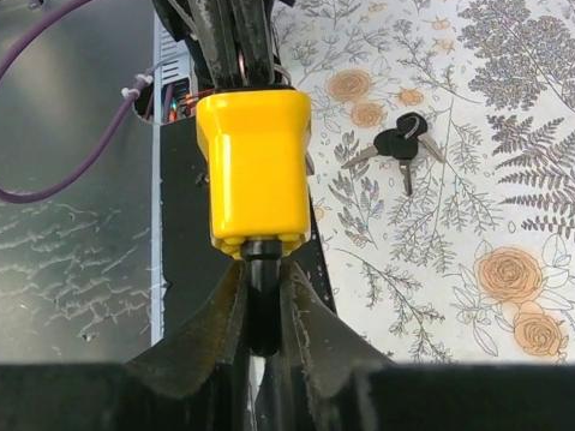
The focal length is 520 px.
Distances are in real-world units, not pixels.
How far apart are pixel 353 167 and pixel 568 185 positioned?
0.497 feet

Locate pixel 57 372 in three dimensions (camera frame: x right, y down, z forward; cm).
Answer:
(-1.5, 1.0, 3.4)

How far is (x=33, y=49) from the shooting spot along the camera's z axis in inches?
23.98

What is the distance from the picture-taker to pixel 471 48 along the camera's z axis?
0.46 metres

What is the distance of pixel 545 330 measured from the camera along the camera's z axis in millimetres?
317

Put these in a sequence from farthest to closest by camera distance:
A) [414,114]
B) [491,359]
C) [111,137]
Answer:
[111,137]
[414,114]
[491,359]

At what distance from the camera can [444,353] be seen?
0.32 m

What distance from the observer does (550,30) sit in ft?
1.47

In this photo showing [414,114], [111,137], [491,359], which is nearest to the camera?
[491,359]

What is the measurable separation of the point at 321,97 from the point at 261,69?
337 millimetres

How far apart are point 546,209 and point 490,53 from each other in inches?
6.36

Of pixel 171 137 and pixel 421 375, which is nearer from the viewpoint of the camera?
pixel 421 375

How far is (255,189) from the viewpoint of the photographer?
0.12m

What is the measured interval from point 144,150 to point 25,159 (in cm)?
13.2

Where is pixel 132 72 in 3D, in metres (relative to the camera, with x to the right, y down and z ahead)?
(-0.164, -0.151, 0.539)

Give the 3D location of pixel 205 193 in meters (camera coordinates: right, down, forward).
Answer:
(-0.068, -0.018, 0.427)

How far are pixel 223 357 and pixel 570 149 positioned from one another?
14.79 inches

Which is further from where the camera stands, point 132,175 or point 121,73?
point 121,73

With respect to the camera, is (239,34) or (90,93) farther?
(90,93)

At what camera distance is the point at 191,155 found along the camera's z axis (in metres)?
0.45

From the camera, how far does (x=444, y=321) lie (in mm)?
333

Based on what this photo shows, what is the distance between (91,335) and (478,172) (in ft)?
1.01

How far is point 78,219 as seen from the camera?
0.44m
